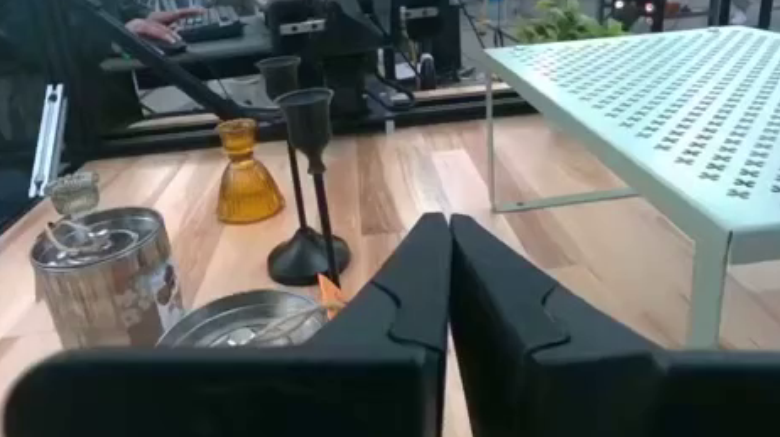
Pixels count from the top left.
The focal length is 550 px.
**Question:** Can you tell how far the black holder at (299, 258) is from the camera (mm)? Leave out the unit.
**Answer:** 430

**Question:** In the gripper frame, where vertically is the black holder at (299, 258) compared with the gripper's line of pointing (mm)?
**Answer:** down 180

